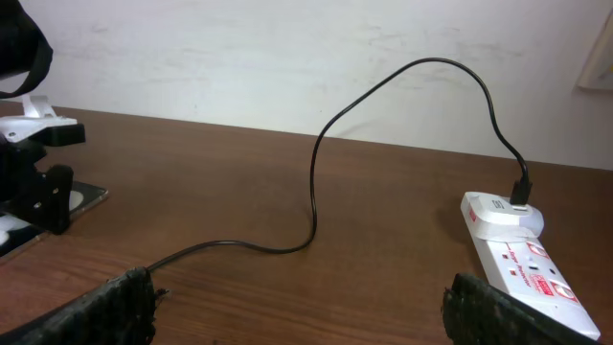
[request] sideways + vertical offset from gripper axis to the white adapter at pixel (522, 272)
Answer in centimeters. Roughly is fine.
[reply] 21 cm to the right; 14 cm down.
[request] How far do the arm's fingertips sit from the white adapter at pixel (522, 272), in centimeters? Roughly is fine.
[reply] 30 cm.
